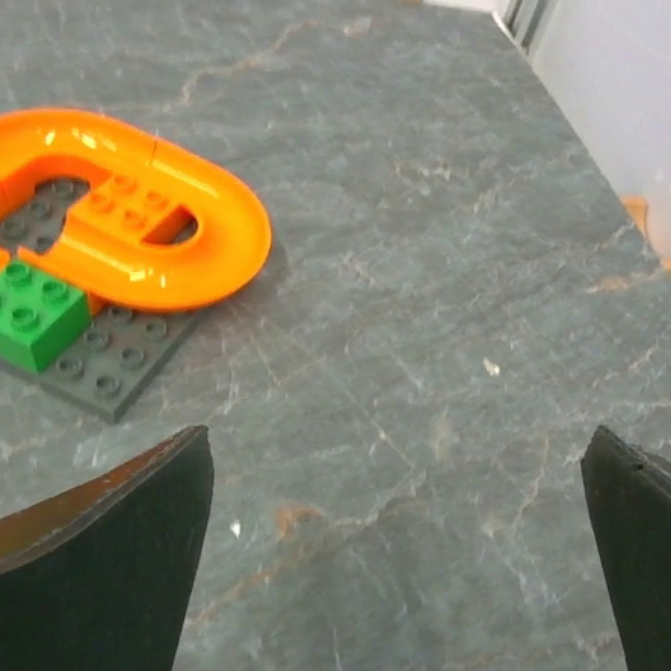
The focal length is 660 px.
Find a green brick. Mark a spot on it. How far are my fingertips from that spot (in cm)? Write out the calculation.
Where the fingertips would meet: at (397, 438), depth ≈ 15.0 cm
Green brick: at (23, 316), depth ≈ 23.6 cm
Ahead = object depth − fingertip depth = 23.6 − 15.0 = 8.6 cm
Right of the fingertips ≈ -13.7 cm
Down from the fingertips ≈ -3.4 cm
Straight-line distance = √(ahead² + right² + down²) = √(8.6² + (-13.7)² + (-3.4)²) = 16.5 cm
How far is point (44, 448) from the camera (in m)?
0.238
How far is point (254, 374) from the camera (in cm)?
28.2
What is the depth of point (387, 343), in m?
0.311
